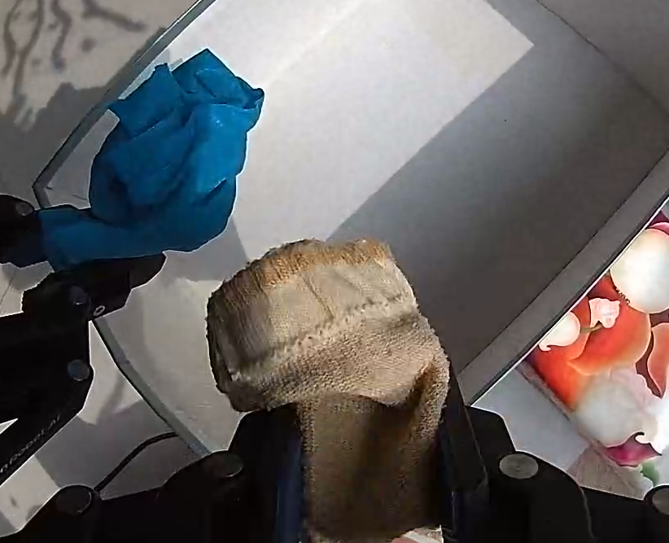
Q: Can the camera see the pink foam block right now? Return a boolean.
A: false
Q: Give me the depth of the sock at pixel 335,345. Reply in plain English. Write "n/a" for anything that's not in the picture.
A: 0.092 m, roughly.
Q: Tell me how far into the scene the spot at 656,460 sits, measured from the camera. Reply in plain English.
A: Around 0.173 m.
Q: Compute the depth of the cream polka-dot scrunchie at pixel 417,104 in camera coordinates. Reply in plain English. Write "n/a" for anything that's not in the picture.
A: n/a
